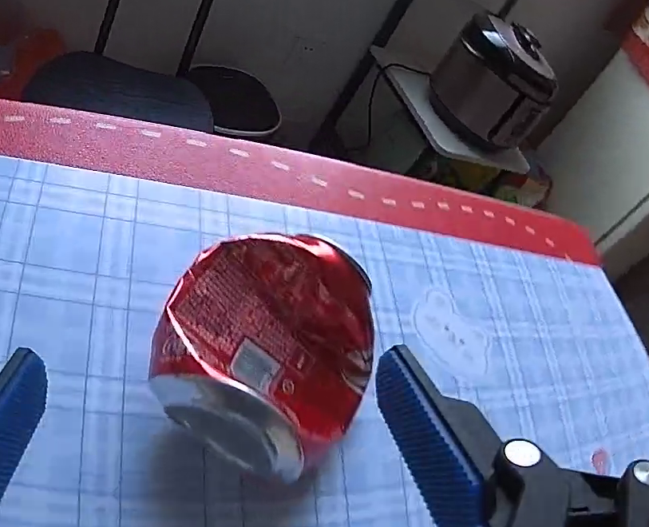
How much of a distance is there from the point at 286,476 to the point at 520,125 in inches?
42.12

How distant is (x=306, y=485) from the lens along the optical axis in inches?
8.08

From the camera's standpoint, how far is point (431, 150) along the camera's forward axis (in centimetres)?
106.7

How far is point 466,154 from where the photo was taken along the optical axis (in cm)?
107.6

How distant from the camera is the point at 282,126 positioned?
1384 mm

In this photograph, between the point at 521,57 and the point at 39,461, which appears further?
the point at 521,57

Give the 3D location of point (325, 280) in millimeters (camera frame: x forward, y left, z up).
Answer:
(204, 0, -7)

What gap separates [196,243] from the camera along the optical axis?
0.803 feet

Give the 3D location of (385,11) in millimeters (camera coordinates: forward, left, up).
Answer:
(1130, -182, 626)

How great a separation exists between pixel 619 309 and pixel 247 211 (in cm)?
39.2

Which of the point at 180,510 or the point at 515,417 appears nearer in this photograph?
the point at 180,510

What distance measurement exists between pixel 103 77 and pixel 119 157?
545mm

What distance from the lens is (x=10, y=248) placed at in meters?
0.192

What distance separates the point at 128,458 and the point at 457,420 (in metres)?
0.140

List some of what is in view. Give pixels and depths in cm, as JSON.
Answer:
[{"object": "crushed red soda can", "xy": [267, 350], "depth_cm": 19.8}]

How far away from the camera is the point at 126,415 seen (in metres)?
0.183

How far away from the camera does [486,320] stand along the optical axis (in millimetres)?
323

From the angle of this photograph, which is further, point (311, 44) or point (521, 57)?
point (311, 44)
